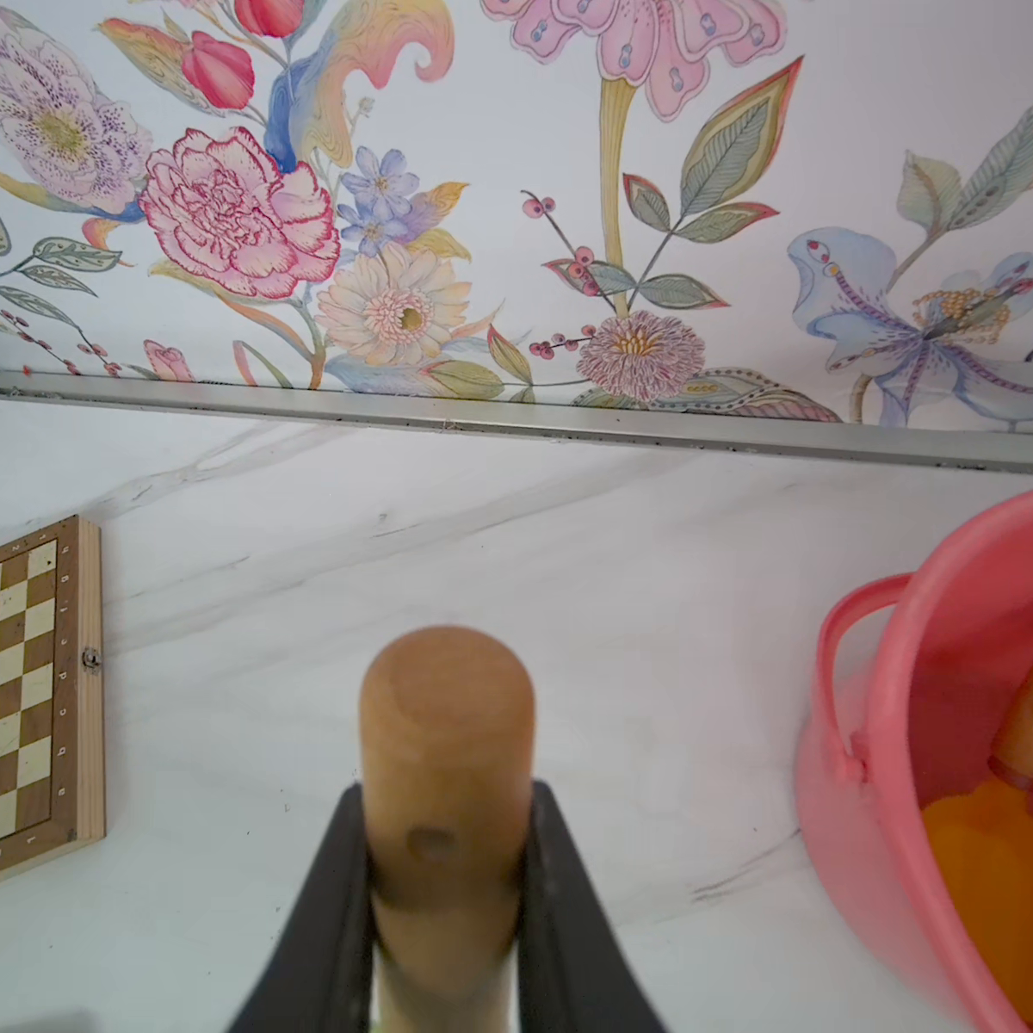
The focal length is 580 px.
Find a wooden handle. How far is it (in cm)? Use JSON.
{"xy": [444, 686], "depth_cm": 7.1}
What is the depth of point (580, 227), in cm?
36.4
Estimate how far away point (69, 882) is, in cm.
39.4
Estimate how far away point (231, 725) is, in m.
0.417
